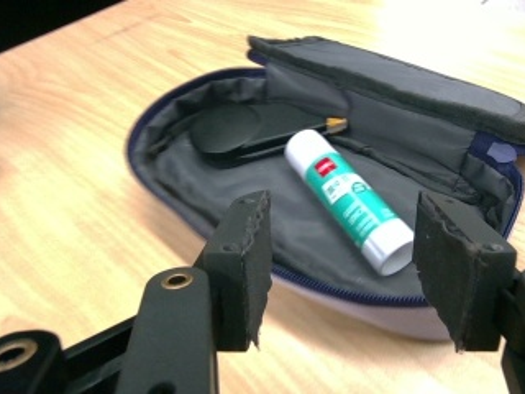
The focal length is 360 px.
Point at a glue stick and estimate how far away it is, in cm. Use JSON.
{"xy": [346, 199], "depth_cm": 18.1}
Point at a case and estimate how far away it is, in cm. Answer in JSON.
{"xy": [460, 168], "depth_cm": 20.2}
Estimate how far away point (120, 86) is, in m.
0.323
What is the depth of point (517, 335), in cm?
6.5
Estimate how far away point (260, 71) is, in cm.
25.9
